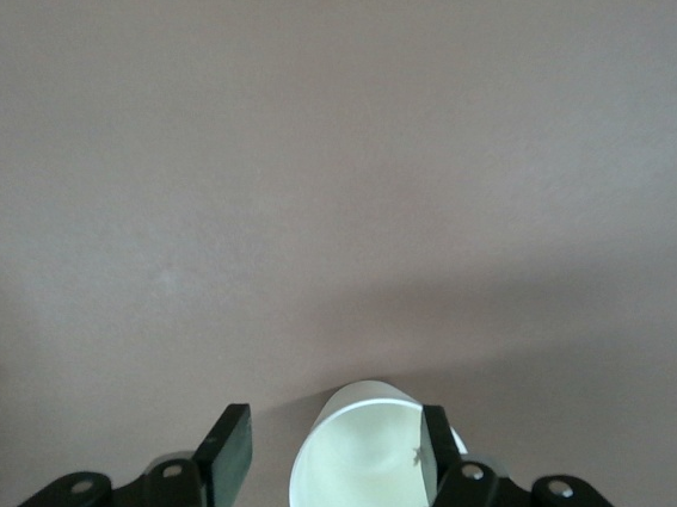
How far forward along the approach axis does the glossy cup located at (352,477) sit relative to the gripper's fingertips (cm)? Round it. -> 9 centimeters
Lining up with the glossy cup located at (352,477) — what's the left/right and up/down move for the gripper (cm)? Round it. -> 0 centimeters right; 7 centimeters down
